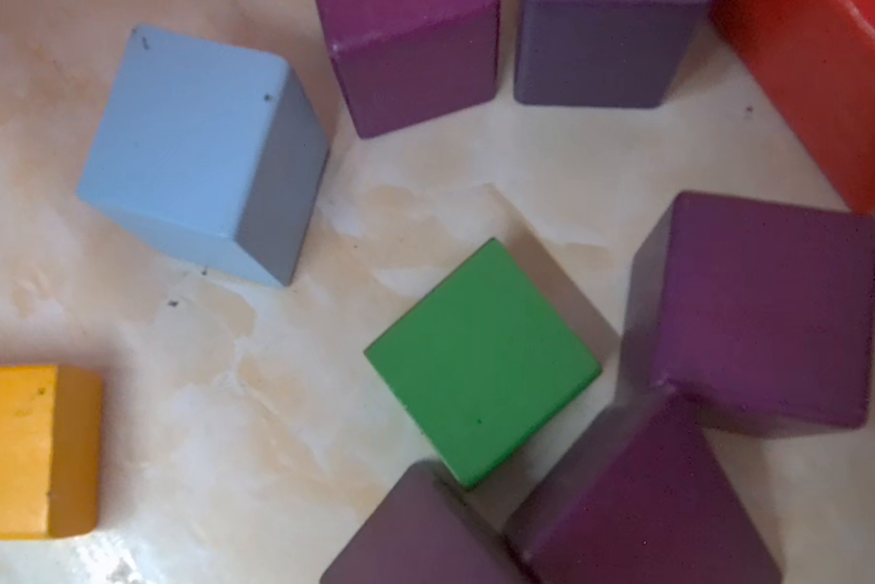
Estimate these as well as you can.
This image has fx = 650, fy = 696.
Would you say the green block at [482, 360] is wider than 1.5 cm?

Yes.

